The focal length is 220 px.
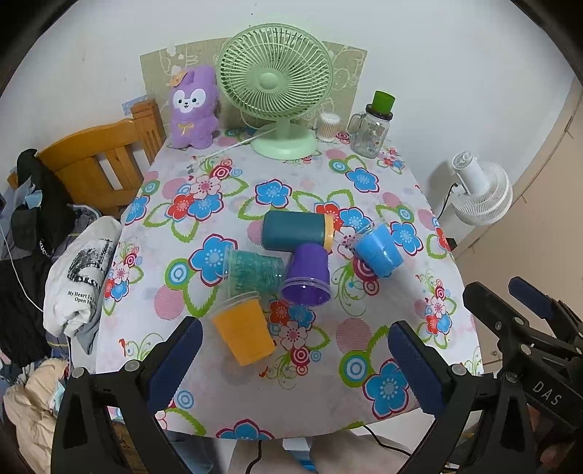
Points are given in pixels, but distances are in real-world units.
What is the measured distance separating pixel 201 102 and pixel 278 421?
25.78 inches

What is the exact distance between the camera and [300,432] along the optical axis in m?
0.236

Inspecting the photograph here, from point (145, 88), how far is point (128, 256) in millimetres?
482

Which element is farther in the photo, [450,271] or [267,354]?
[450,271]

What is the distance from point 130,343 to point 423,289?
20.39 inches

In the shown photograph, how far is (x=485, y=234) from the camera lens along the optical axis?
1007 mm

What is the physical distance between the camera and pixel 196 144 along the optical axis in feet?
1.626

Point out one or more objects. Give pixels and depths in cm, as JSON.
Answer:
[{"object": "purple cup", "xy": [308, 279], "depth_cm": 27.4}, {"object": "orange cup", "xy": [243, 328], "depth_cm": 25.3}, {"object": "floral tabletop", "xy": [255, 394], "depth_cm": 26.1}]

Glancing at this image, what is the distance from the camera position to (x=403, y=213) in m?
0.460

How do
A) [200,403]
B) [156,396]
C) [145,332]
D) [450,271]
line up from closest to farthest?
[156,396] < [200,403] < [145,332] < [450,271]

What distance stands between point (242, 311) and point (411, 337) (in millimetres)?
206

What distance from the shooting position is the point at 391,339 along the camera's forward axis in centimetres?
10.6

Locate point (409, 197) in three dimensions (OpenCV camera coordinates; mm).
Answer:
(289, -141, 493)

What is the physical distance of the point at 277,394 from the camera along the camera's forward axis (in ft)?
0.867

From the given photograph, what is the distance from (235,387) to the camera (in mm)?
263

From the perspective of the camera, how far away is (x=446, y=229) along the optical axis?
3.981ft

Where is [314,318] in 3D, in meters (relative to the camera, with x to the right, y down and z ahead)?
(0.031, 0.097, 0.326)

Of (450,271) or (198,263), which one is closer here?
(198,263)
